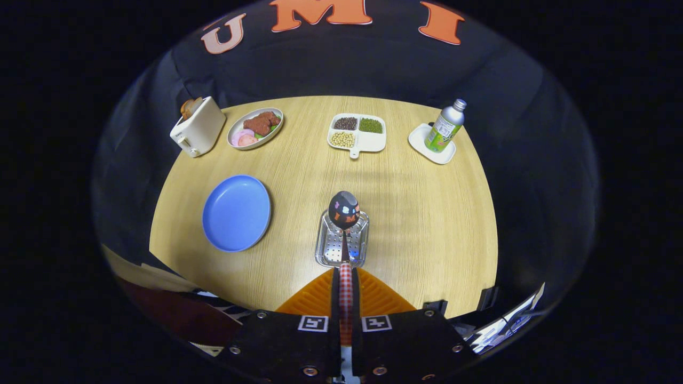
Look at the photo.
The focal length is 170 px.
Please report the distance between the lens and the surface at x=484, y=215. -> roughly 35.3 cm
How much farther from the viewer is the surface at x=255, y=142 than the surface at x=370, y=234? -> roughly 8.6 cm
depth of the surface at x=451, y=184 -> roughly 39.2 cm
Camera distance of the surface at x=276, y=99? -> roughly 57.1 cm
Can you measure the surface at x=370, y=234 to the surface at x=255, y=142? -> roughly 41.7 cm
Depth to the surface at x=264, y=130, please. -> roughly 45.5 cm
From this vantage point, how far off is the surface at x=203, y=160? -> roughly 44.7 cm
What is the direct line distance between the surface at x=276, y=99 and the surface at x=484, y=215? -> roughly 86.4 cm
